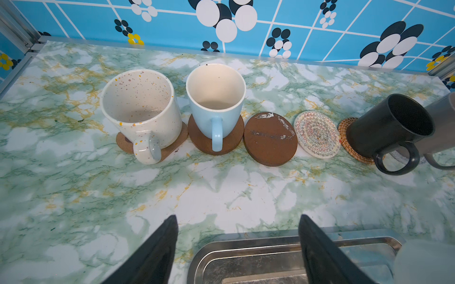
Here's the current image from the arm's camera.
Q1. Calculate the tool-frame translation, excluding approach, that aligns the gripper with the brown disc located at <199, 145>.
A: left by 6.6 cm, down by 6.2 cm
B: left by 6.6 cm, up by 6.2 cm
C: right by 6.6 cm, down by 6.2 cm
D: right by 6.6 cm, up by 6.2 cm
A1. A

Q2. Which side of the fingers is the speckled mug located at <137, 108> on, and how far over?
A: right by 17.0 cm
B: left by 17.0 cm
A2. B

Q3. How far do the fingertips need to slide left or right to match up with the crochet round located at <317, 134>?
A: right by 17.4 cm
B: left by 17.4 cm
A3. A

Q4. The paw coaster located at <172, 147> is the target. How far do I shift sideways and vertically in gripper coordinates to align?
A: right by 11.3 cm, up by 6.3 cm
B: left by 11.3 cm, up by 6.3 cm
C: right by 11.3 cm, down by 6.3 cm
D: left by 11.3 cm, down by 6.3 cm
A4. D

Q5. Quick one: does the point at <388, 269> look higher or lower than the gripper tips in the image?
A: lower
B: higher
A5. A

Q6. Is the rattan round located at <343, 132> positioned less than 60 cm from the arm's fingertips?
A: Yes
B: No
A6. A

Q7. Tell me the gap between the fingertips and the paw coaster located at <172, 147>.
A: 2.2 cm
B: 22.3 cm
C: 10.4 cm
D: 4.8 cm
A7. B

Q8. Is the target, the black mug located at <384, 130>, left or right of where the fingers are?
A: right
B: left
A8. A

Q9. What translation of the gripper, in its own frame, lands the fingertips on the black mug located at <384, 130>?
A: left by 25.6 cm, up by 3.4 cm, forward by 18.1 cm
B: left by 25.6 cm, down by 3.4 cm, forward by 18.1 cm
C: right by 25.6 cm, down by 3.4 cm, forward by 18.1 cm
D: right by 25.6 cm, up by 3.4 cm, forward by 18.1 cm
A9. C

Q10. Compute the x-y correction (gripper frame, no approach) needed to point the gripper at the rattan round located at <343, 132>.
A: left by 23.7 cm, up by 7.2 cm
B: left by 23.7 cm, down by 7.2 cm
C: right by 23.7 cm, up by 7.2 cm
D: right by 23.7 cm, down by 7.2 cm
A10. D

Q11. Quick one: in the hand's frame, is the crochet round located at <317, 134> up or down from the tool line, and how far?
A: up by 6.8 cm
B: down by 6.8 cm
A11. B

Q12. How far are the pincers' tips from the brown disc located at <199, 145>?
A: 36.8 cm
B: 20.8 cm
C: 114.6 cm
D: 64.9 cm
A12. B

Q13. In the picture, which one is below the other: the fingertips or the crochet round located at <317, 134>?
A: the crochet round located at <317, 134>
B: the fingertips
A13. B

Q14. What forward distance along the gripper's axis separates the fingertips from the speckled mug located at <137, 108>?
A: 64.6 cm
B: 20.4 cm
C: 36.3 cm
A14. B

